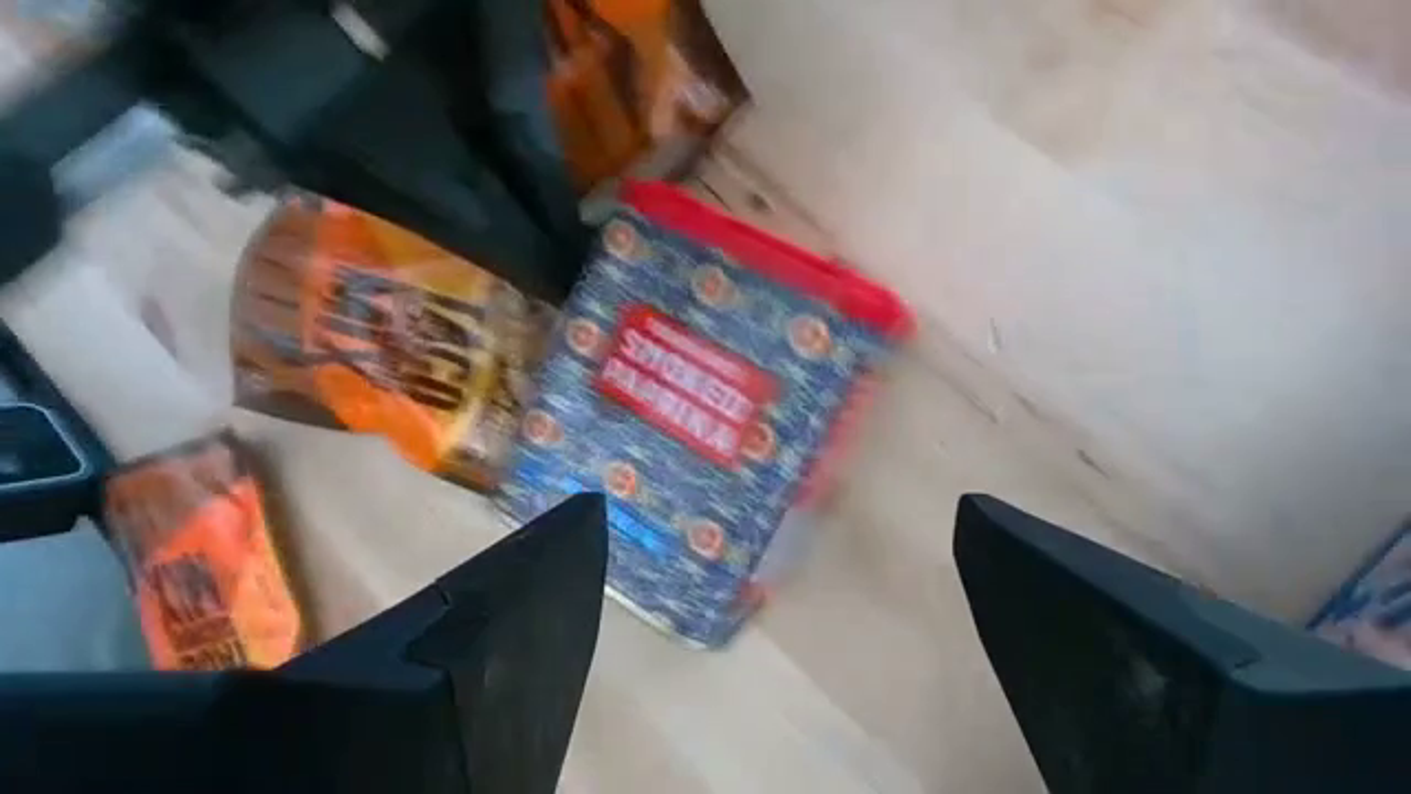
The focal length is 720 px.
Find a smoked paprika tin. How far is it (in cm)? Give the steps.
Pixel: (722, 342)
Endpoints: (551, 342), (823, 484)
Size in pixels = √((823 - 551)² + (484 - 342)²) = 307 px
Physical size ≈ 6.8 cm
Depth = focal length · physical size / size in pixels = 720 · 6.8 / 307 = 15.9 cm
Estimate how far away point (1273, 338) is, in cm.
14.9
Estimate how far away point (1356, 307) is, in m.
0.144
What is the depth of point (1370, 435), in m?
0.144
